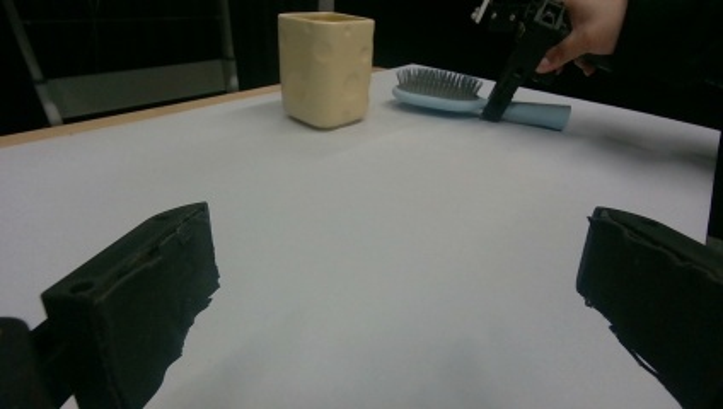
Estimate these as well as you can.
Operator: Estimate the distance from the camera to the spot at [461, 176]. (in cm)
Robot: Maybe 33.7 cm.
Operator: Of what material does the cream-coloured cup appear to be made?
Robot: The cup appears to be made of glazed ceramic.
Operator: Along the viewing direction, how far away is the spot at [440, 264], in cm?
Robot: That's 23.2 cm.
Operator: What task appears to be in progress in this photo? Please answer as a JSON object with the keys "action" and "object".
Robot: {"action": "grasping or placing with a black tool guided by a hand", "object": "light blue hairbrush"}
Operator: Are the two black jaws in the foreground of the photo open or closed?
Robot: The two jaws in the foreground are open.
